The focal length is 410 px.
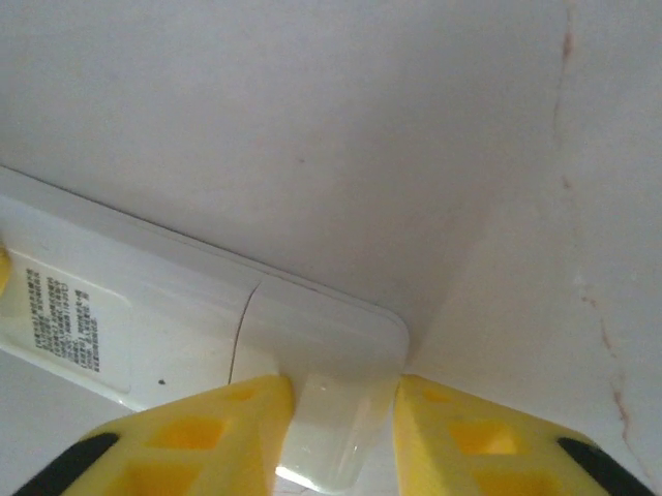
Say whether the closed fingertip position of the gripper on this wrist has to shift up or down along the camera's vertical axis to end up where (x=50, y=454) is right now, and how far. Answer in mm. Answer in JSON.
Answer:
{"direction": "down", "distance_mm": 50}

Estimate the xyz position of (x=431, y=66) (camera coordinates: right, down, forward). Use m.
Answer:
(0.018, -0.032, 0.072)

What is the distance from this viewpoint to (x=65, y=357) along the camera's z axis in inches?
4.39

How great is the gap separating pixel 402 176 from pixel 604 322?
5.0 cm

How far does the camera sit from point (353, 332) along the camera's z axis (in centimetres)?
8.7

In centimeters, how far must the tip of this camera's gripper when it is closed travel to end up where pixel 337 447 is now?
1.4

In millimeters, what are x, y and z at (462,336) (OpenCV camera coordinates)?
(30, 20, 90)

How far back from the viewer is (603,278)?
7.7cm

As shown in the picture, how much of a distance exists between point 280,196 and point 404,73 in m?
0.04

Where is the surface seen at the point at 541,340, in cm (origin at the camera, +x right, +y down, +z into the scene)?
(4.5, 2.0, 8.5)

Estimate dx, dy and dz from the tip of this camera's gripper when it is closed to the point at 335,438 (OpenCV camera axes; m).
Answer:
(0.000, 0.011, 0.000)

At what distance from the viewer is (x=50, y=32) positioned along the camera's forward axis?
90 mm

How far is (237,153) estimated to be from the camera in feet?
0.29

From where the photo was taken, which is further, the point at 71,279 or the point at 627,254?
the point at 71,279

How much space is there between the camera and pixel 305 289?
3.70 inches

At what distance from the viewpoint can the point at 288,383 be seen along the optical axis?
0.09m

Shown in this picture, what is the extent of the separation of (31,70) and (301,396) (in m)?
0.10

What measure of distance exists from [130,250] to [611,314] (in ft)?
0.34

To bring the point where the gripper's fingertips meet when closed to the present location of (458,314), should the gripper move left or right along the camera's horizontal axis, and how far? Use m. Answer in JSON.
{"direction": "right", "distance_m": 0.027}

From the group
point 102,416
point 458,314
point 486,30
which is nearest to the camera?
point 486,30

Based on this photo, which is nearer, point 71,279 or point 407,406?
point 407,406

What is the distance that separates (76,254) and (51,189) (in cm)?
2.2

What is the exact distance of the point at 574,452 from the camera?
60 millimetres

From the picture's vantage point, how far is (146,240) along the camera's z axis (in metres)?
0.10

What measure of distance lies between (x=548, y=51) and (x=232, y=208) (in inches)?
2.71

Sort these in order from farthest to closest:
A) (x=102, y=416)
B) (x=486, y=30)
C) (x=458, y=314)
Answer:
(x=102, y=416) > (x=458, y=314) > (x=486, y=30)
